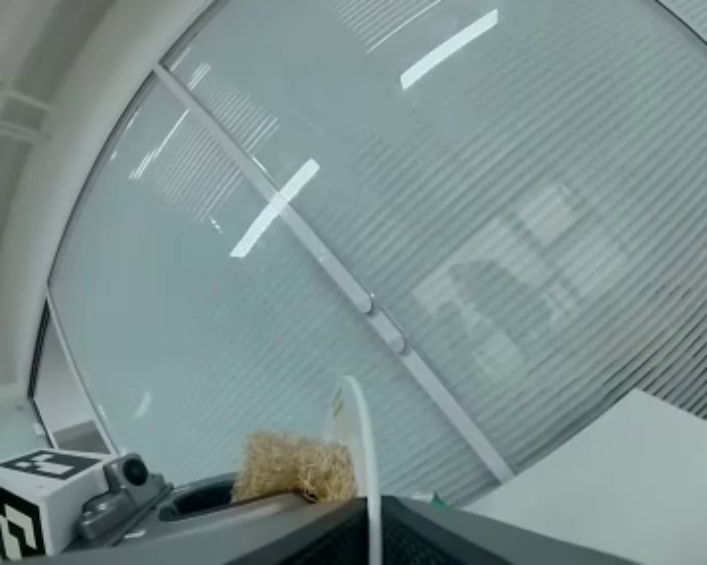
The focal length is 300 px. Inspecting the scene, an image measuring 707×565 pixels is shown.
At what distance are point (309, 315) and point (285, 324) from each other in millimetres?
63

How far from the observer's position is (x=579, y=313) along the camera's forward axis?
0.450 meters

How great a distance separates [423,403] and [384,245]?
0.317 metres

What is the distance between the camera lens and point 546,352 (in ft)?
1.519

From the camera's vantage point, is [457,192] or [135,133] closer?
[457,192]

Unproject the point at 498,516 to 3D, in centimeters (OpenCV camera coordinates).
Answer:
(23.0, 36.0, 34.2)

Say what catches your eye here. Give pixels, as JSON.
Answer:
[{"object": "plate", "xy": [376, 536]}]

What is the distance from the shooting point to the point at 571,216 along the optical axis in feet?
1.544

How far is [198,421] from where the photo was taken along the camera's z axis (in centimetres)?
71.3

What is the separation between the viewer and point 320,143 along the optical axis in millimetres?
650

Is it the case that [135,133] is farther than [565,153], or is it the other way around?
[135,133]

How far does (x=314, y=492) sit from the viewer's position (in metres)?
0.121

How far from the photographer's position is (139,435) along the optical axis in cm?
80.5

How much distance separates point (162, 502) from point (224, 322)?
1.964ft

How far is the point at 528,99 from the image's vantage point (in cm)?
51.2

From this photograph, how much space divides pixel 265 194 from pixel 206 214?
19.1 cm

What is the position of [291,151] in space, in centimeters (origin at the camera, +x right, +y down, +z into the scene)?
(-14.0, -29.9, 67.3)

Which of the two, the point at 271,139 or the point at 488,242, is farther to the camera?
the point at 271,139
